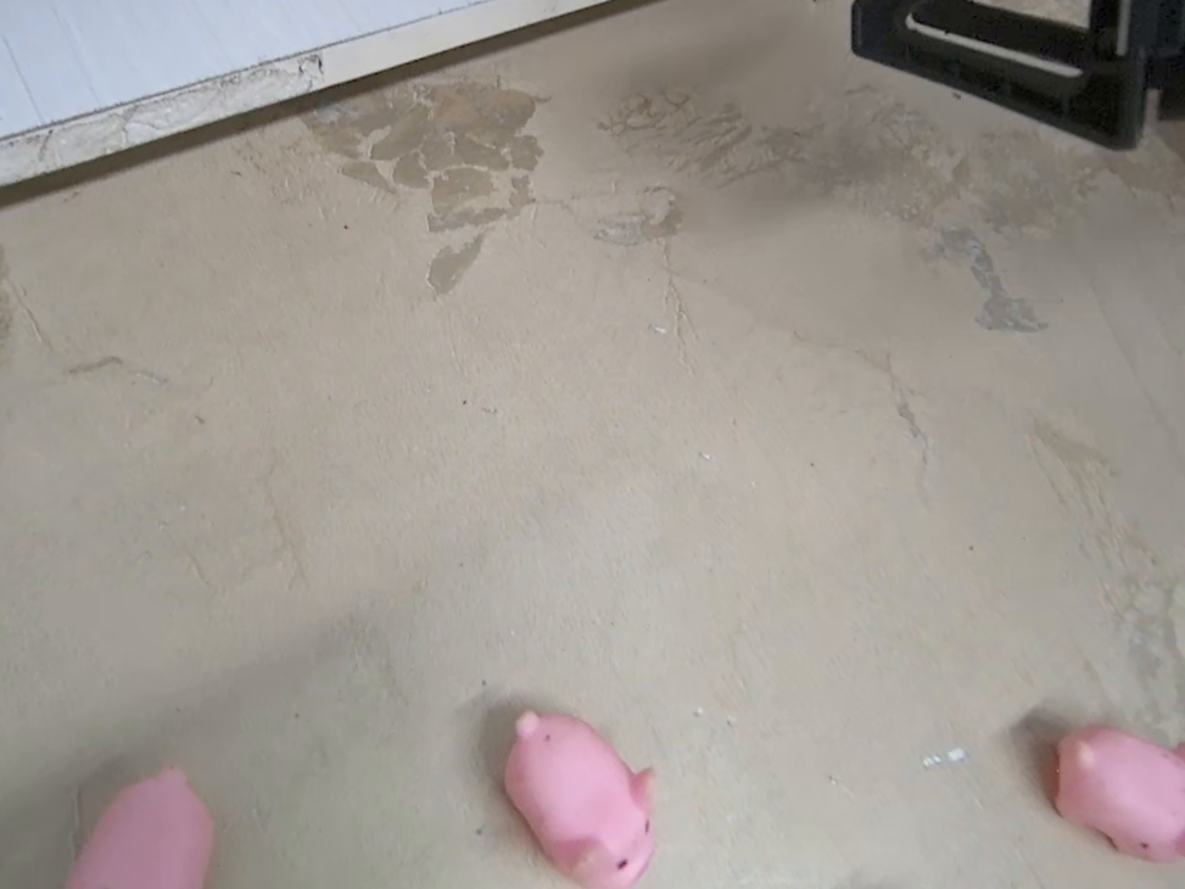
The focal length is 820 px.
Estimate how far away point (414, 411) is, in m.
0.291
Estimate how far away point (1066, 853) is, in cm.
25.4
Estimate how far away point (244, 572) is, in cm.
25.5
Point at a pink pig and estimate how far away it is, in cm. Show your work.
Position in the image: (571, 786)
Edges: (511, 751), (652, 854)
Span in the image = √((652 - 511)² + (854 - 751)²) = 175 px
Real span ≈ 4.5 cm
Depth = focal length × real span / span in the image = 820 × 4.5 / 175 = 21.1 cm
